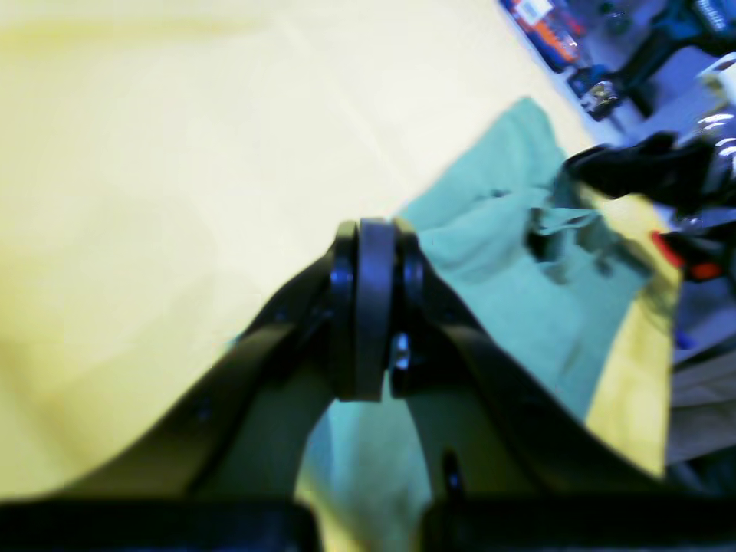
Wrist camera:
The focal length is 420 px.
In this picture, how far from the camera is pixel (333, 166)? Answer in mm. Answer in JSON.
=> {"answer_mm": 226}
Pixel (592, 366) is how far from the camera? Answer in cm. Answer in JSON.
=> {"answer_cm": 29.8}
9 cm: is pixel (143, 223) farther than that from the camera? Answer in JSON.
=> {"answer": true}
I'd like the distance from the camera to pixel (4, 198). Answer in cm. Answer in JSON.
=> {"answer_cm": 12.8}
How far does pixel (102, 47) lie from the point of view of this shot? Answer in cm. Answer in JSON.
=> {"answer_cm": 17.4}
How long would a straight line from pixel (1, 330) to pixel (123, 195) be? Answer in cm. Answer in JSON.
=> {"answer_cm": 5.8}
